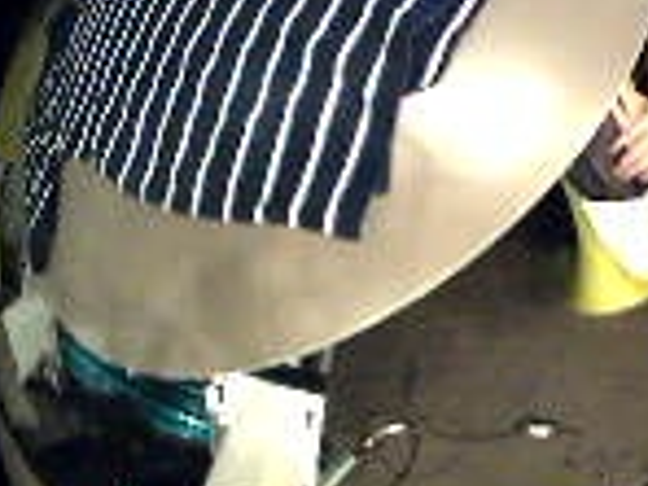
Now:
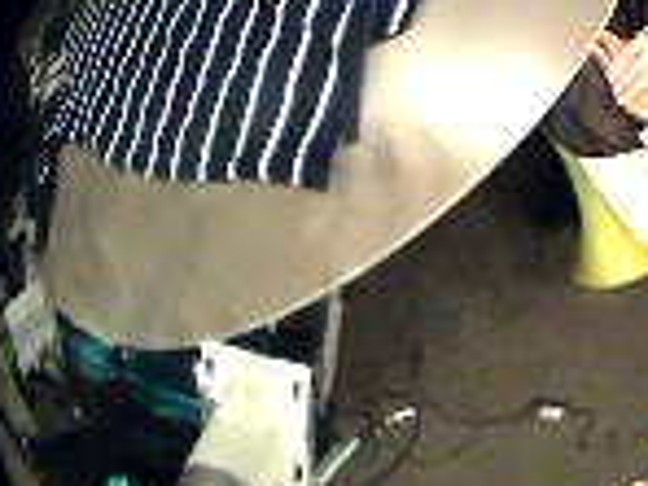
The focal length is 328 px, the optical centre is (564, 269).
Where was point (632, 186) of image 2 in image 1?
[629, 227]
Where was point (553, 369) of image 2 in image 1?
[544, 390]
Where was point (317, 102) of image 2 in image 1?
[348, 154]
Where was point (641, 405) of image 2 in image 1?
[628, 425]
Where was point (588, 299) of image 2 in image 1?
[580, 324]
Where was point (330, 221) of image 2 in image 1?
[361, 270]
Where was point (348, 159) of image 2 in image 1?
[379, 212]
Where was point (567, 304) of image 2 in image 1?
[559, 328]
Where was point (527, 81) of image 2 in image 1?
[555, 142]
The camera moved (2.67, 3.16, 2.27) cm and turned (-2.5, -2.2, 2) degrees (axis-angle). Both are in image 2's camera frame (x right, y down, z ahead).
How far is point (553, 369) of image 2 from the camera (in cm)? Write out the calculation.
In image 1: (544, 390)
Lens distortion: small
Corrected for the turn = (544, 390) rotated by (2.5, 2.2, -2) degrees = (561, 374)
Parallax in x = 561 - 553 = 8 px, too small to triangulate
Estimated depth: about 127.3 cm
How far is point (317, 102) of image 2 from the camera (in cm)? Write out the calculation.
In image 1: (348, 154)
Lens distortion: too large to triangulate
Estimated depth: about 17.8 cm
